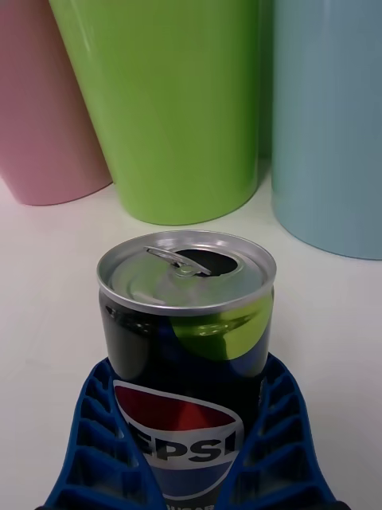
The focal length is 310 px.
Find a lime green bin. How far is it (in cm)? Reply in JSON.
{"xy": [174, 110], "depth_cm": 21.8}
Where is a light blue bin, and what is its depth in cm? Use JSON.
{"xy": [328, 105], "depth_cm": 17.5}
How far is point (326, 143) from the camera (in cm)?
18.9
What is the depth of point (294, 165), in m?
0.217
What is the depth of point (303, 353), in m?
0.178
